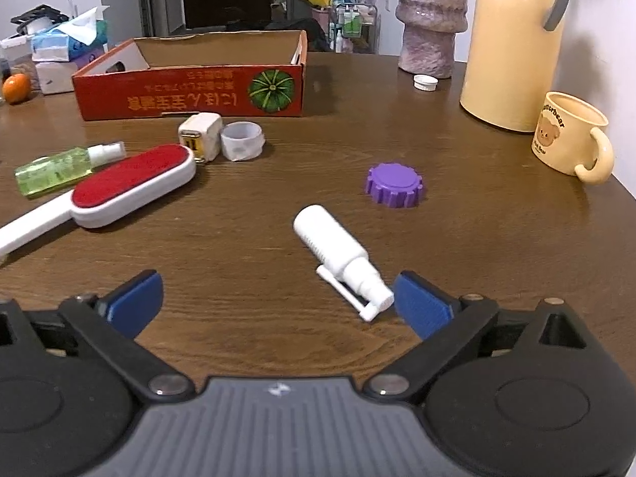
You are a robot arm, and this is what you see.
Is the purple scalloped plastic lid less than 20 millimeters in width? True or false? False.
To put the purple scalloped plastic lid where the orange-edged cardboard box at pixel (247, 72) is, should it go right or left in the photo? Left.
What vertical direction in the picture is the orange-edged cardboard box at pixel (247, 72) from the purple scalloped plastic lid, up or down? Up.
